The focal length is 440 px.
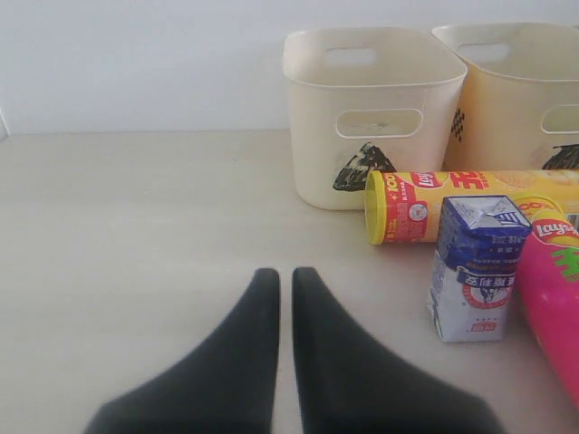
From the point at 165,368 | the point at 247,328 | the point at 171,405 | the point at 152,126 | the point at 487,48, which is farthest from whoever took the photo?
the point at 152,126

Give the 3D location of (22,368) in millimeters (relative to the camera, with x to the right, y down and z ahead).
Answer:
(-202, 114, 346)

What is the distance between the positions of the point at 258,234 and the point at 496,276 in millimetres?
241

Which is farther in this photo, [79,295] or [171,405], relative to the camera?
[79,295]

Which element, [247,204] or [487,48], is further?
[487,48]

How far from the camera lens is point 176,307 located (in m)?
0.393

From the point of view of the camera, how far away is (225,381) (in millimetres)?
64

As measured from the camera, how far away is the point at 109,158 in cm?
63.2

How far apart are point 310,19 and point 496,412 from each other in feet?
1.665

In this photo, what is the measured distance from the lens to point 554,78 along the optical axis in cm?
57.1

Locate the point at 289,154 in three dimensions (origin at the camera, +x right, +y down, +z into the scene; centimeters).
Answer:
(0.0, -8.8, 62.4)

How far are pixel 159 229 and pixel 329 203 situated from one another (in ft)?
0.615

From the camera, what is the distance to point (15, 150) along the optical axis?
65.7 centimetres

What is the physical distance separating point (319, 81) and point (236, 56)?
12.5 centimetres

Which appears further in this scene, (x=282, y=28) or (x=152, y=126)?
(x=152, y=126)

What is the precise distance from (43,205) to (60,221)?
4.9cm

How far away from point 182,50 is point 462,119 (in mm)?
391

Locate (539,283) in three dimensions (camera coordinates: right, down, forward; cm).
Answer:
(17.6, 4.6, 32.1)

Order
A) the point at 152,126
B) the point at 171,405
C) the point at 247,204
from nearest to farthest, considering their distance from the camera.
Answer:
the point at 171,405
the point at 247,204
the point at 152,126

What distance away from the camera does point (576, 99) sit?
15.48 inches

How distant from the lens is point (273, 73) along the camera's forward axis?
64.6 centimetres

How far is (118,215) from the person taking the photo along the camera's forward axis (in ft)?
1.675

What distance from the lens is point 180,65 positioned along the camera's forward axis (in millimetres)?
639
